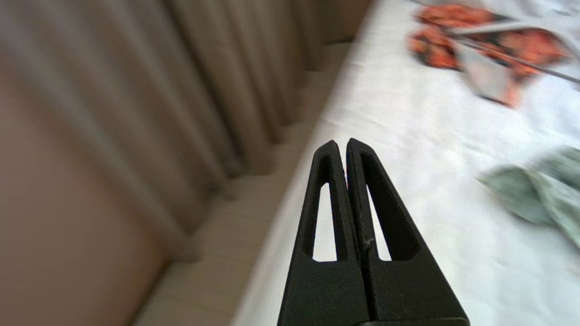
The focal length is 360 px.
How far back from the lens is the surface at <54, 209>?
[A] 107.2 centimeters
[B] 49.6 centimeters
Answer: A
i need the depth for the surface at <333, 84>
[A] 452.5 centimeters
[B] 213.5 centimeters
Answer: B
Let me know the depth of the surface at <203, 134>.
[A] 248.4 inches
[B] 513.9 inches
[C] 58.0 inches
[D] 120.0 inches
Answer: C
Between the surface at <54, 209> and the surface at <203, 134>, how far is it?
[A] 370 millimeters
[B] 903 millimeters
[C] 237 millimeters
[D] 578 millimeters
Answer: D
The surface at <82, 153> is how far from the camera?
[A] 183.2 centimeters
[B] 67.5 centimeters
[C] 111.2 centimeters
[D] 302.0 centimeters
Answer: C
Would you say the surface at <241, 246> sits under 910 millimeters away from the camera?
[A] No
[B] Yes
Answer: A
